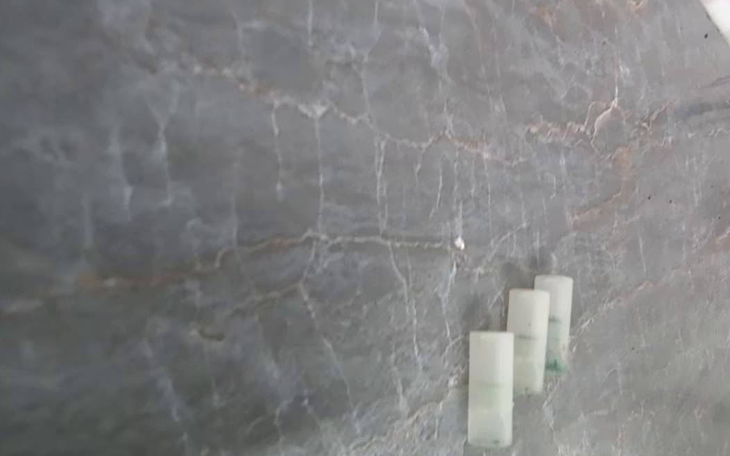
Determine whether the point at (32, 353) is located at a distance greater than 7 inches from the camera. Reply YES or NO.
NO
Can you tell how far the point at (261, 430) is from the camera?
Roughly 4.5 inches
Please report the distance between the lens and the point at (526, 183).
Roughly 7.3 inches
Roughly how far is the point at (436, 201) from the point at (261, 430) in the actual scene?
Roughly 3.2 inches
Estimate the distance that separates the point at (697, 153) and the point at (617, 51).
Roughly 5.4 inches
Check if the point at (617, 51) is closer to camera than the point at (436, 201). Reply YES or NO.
NO
